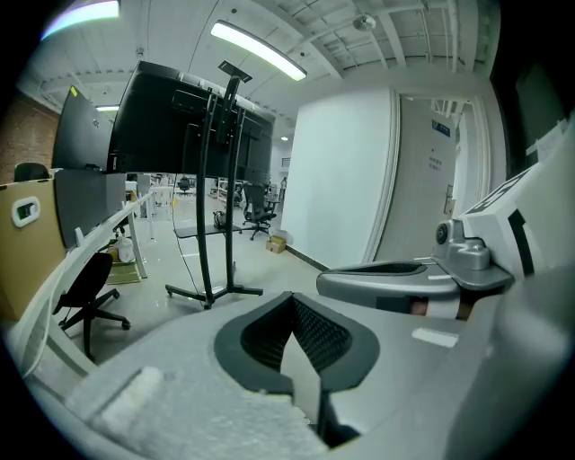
Find the distance between the spot at pixel column 366, row 231 and the camera. Round it.
132 cm.
From this vantage point, how far off is the stand at pixel column 214, row 225? Round it. Don't guess: give 'null' if it isn't shown.
93 cm.
